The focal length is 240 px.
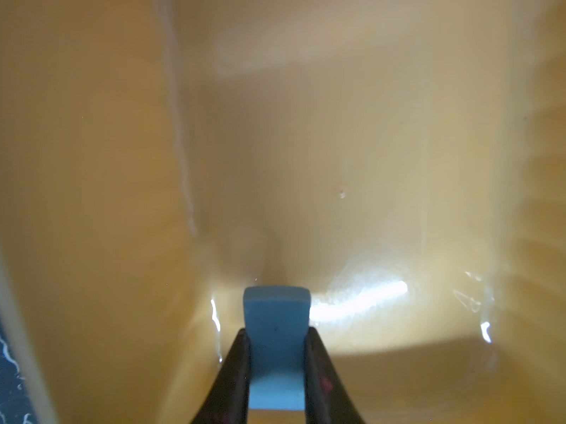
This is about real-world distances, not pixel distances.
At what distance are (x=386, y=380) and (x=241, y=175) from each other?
0.12m

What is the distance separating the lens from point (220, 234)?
107 mm

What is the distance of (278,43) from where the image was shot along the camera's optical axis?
89 millimetres

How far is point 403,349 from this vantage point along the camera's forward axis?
0.12 m

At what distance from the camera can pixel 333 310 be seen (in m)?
0.11

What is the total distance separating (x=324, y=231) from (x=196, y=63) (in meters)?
0.08

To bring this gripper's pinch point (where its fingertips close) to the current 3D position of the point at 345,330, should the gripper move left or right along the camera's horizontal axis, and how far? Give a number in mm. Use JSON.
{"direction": "right", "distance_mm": 32}

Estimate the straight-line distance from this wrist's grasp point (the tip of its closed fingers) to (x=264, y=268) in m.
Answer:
0.03

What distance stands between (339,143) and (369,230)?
0.124ft

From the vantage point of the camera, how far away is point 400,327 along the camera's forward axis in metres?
0.11

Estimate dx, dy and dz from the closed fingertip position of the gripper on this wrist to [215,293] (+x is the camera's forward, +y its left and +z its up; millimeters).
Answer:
(17, 31, 12)

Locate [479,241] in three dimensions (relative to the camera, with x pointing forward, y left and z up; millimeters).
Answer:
(101, -82, -12)

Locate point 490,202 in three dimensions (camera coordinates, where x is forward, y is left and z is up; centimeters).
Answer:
(9.8, -8.4, 0.4)

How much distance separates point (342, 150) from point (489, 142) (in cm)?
5.6

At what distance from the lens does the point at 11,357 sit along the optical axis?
0.14m

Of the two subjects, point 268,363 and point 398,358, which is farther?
point 398,358

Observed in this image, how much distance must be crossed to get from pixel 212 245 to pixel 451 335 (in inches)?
4.61

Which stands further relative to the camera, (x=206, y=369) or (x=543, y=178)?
(x=206, y=369)

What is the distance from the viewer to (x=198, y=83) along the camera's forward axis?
93 millimetres

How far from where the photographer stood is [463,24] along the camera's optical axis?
84mm

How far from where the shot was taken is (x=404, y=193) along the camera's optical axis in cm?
10.0

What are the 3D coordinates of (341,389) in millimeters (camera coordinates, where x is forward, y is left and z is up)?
(67, -16, -46)

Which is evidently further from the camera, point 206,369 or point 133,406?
point 206,369

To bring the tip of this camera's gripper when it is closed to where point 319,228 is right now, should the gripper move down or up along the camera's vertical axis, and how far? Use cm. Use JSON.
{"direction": "up", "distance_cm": 4.2}
